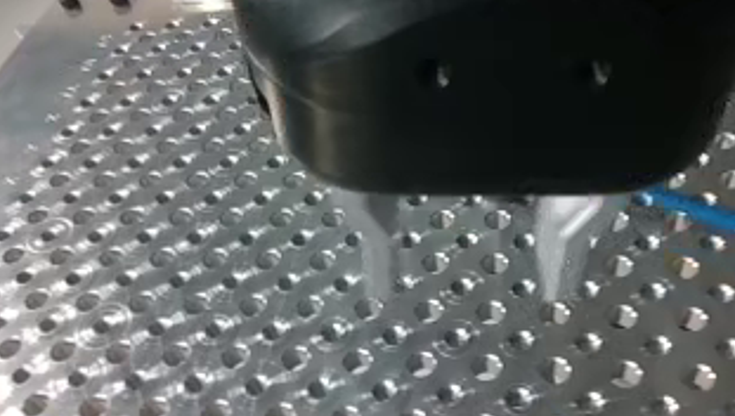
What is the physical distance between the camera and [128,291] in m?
0.26

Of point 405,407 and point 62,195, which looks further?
point 62,195

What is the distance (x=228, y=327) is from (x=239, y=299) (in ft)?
0.04

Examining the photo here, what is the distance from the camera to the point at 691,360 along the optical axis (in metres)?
0.20

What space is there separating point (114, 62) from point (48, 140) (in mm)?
56

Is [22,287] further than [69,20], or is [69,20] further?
[69,20]

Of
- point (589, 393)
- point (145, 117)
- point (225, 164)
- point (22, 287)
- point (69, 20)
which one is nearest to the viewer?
point (589, 393)

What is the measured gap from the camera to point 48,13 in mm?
408

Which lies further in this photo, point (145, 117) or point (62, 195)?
point (145, 117)

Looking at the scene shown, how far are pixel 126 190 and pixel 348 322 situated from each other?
11.9 cm

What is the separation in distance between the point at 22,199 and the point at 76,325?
0.08m

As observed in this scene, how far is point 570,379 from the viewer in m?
0.20

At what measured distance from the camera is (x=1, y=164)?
0.32m

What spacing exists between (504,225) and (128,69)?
206 millimetres

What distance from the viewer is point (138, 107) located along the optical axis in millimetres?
334

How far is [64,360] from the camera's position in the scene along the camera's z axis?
0.797ft

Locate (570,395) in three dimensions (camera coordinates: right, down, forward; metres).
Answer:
(0.059, 0.054, 0.202)

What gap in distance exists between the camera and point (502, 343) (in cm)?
21.8

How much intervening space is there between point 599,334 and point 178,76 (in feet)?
0.76

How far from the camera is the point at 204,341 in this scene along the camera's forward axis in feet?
0.78

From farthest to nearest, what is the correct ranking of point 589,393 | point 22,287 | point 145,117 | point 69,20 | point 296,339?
point 69,20 → point 145,117 → point 22,287 → point 296,339 → point 589,393

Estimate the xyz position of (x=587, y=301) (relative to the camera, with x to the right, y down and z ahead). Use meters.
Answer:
(0.069, 0.029, 0.222)

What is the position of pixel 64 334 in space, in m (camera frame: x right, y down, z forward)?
(-0.102, 0.043, 0.250)
